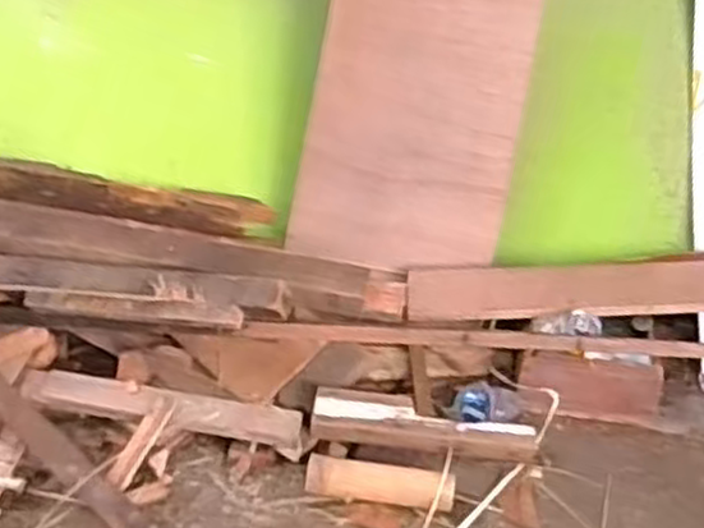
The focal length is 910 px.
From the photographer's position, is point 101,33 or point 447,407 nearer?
point 447,407

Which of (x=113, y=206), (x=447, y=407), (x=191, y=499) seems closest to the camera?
(x=191, y=499)

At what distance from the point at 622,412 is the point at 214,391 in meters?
0.584

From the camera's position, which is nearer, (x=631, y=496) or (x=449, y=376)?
(x=631, y=496)

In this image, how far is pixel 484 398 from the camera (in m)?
1.301

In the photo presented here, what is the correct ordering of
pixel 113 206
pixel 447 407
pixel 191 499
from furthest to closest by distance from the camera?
pixel 113 206 → pixel 447 407 → pixel 191 499

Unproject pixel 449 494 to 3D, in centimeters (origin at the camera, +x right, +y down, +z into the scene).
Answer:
(12.5, 28.7, 117.9)

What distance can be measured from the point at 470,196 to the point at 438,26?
0.905ft

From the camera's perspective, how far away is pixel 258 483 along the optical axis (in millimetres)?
1229

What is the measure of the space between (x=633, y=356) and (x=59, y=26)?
3.593 feet

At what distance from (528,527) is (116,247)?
2.194 ft

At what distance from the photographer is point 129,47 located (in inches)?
62.47

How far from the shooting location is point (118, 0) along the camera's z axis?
1.585 meters

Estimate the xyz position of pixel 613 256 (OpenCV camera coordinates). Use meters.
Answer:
(0.426, -0.013, 1.459)

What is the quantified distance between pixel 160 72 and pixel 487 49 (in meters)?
0.571

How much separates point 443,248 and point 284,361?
0.320 m

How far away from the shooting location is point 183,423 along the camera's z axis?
1.252 metres

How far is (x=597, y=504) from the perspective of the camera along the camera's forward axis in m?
1.210

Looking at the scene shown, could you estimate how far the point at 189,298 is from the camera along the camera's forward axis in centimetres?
120.7

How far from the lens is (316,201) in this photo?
4.754 ft

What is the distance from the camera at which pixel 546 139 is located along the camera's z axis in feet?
4.951

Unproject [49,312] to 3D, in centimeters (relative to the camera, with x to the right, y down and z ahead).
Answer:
(-39.7, 6.0, 125.0)
